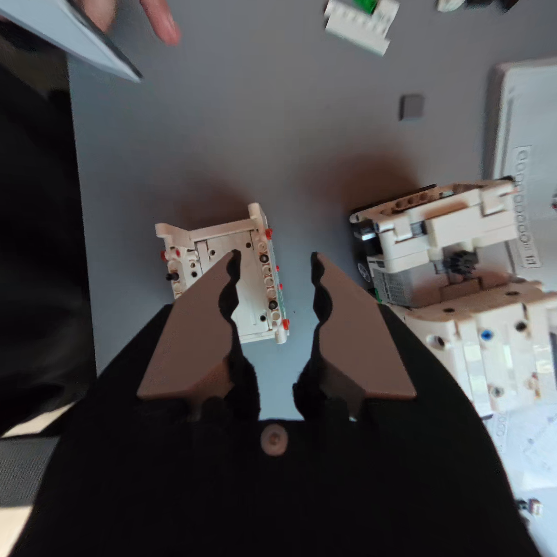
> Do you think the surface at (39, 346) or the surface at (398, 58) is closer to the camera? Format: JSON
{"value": "surface at (398, 58)"}
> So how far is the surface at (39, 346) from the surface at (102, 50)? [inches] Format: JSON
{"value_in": 10.2}
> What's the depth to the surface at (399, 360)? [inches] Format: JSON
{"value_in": 2.8}
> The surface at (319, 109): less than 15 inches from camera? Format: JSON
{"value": true}
